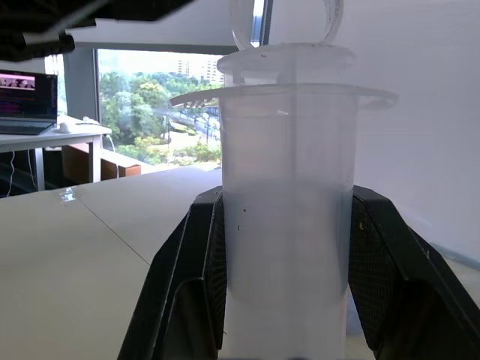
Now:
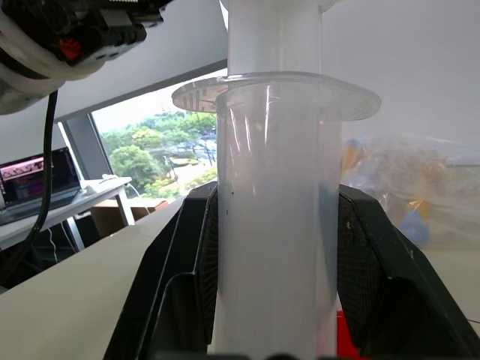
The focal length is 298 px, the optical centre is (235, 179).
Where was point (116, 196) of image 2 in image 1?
[90, 143]
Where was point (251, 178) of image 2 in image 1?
moved
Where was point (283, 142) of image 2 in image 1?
moved
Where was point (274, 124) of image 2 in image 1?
moved
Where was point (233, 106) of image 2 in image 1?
moved
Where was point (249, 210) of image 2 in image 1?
moved
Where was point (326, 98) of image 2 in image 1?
moved
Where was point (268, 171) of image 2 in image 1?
moved
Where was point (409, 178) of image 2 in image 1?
hidden
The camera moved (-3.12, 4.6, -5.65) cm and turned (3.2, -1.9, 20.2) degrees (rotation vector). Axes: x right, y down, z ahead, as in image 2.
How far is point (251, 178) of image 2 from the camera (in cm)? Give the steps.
Same point in image 1: it moved, so can't triangulate
Depth ≈ 7.9 cm
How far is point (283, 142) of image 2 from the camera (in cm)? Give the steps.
Same point in image 1: it moved, so can't triangulate
Depth ≈ 7.7 cm
